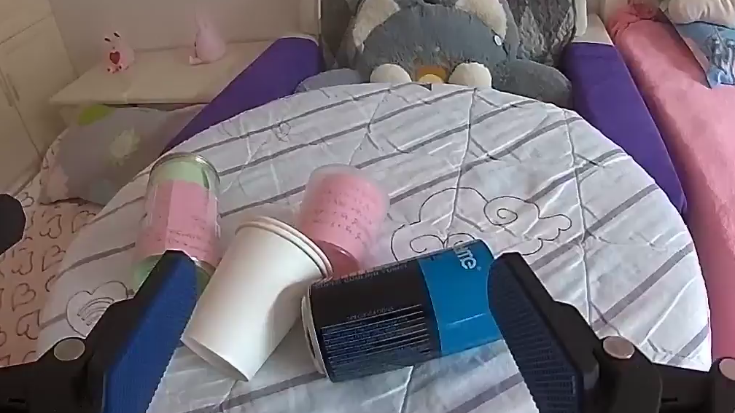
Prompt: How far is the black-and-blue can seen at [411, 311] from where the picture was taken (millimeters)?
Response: About 226 mm.

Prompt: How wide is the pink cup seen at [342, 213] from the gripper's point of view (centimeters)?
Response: Best guess: 5.8 cm.

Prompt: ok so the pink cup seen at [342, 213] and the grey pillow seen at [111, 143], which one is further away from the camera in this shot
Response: The grey pillow is deeper.

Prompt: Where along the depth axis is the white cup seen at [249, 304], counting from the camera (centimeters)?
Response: 25.1 cm from the camera.

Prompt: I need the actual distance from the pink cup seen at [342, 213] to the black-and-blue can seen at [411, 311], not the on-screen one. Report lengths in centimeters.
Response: My estimate is 9.9 cm.

